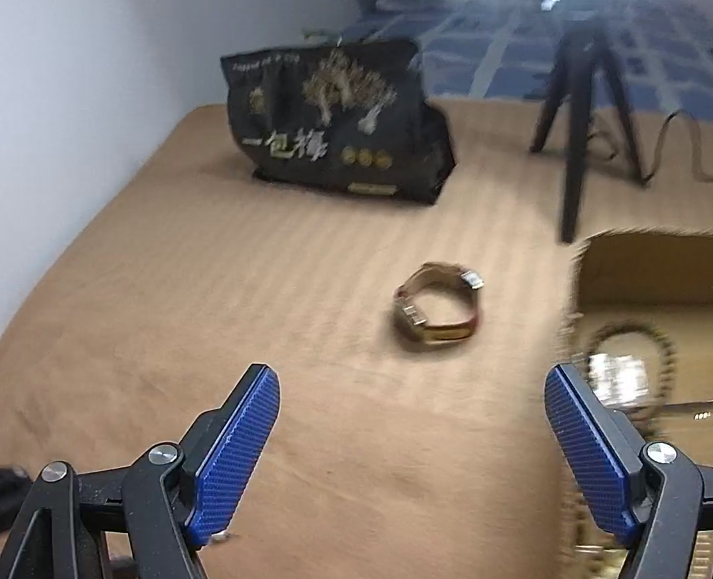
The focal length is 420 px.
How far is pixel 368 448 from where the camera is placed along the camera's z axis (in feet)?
0.76

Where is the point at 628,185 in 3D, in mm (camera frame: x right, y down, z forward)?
(247, -93, 315)

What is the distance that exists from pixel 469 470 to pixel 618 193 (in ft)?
0.90

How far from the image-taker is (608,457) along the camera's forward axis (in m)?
0.07

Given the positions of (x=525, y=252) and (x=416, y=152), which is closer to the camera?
(x=525, y=252)

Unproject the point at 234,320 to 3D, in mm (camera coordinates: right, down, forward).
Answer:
(-98, 26, 325)

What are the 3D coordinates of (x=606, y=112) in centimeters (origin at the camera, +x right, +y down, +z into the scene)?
(29.0, -20.7, 39.4)

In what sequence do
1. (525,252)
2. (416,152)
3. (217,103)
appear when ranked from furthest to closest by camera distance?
(217,103)
(416,152)
(525,252)

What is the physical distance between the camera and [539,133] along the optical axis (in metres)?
0.36

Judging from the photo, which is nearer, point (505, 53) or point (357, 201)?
point (357, 201)

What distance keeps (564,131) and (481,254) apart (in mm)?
211

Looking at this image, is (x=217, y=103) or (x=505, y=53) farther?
(x=217, y=103)

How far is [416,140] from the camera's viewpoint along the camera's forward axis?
316mm

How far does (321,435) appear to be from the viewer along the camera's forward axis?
24.4 centimetres

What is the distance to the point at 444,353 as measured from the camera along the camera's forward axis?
0.26 m

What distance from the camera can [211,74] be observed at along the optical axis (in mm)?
649

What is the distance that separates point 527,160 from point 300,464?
1.101 ft

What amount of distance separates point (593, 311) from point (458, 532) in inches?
6.26

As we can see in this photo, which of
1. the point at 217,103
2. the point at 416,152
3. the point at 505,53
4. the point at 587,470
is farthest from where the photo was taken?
the point at 217,103

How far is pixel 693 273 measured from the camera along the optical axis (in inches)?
7.92

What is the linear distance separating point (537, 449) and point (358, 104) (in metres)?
0.29

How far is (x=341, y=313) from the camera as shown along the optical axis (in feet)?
0.99

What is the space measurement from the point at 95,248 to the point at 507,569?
53.8 cm
